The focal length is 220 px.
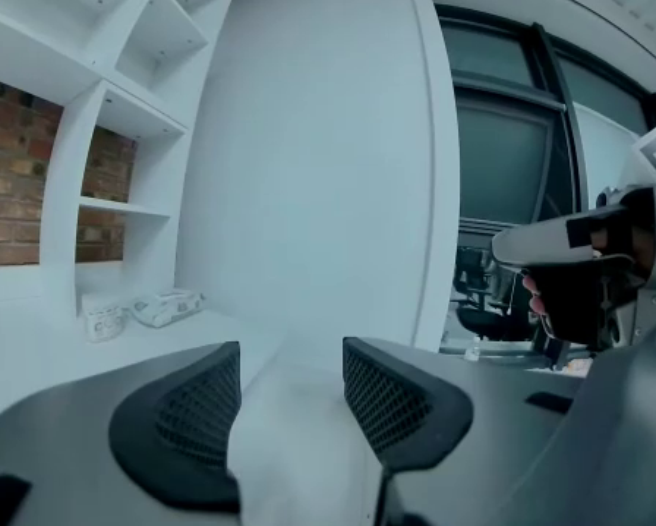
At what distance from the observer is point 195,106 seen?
1.529ft

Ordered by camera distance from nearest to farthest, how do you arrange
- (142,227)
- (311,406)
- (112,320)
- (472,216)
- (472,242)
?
(112,320)
(311,406)
(142,227)
(472,242)
(472,216)

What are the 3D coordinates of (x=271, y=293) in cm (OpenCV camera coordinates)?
(-20.8, 11.8, 80.8)

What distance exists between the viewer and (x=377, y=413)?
0.079 m

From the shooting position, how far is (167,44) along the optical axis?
0.379 m

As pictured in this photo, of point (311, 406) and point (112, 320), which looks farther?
point (311, 406)

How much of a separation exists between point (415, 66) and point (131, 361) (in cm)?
122.5

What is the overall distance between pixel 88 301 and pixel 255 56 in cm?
114.9

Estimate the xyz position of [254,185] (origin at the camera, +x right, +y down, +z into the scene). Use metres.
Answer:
(-0.280, -0.299, 0.780)

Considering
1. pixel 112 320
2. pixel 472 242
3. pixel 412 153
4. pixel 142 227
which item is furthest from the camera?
pixel 472 242

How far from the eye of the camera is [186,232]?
0.827 metres

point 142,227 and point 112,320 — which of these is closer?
point 112,320

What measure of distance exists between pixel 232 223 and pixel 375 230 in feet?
1.781

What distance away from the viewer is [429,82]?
0.674m

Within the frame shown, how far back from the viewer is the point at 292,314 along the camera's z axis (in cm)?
80.7

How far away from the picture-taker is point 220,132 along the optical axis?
2.549 ft

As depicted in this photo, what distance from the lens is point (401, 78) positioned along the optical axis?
0.687 metres

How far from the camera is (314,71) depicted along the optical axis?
2.341 feet

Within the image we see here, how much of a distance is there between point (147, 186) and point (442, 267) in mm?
969

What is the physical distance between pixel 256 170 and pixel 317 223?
12.54 inches

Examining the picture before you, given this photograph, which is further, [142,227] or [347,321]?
[347,321]

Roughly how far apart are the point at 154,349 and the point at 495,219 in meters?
1.451

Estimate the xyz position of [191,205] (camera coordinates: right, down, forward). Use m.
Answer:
(-0.587, -0.241, 0.815)
